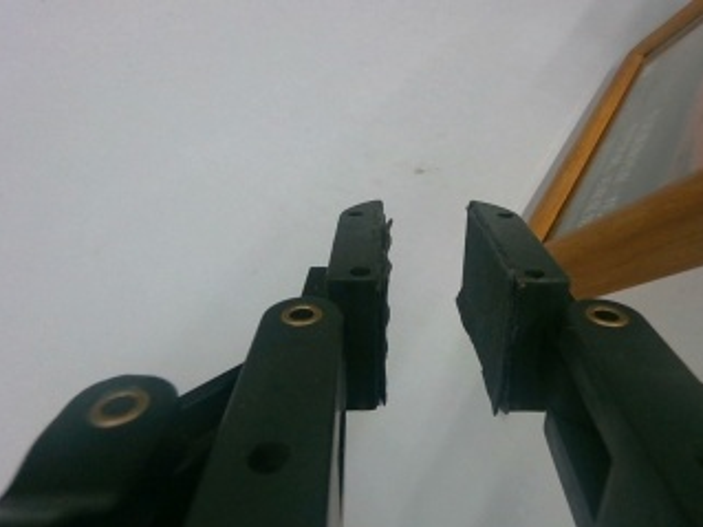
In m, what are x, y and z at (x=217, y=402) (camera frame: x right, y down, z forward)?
(-0.020, 0.021, 0.073)

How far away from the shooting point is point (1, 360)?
0.559 feet

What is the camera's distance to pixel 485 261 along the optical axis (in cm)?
9.4

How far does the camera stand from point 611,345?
0.066 metres

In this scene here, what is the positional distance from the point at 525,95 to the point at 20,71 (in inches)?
10.19

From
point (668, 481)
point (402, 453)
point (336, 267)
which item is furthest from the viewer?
point (402, 453)

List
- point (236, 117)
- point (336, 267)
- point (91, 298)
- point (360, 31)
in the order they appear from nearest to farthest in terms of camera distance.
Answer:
point (336, 267) → point (91, 298) → point (236, 117) → point (360, 31)

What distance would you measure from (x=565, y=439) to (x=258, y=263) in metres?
0.141

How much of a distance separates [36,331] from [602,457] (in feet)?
0.601

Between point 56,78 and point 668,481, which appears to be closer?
point 668,481

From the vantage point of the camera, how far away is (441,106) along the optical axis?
240 millimetres

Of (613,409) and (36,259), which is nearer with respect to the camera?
(613,409)

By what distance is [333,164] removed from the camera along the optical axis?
219mm

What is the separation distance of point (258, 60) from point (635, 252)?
215 millimetres

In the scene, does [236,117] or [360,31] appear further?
[360,31]

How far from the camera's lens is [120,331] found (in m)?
0.176

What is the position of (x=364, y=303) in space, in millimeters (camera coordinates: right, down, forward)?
(2, 7, 84)

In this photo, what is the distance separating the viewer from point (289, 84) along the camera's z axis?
9.84 inches

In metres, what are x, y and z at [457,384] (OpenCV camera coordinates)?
(0.037, 0.042, 0.163)

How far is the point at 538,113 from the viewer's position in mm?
237

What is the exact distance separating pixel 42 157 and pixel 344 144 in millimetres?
133

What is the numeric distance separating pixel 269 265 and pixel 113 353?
0.202 ft

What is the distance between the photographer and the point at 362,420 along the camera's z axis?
0.516 feet
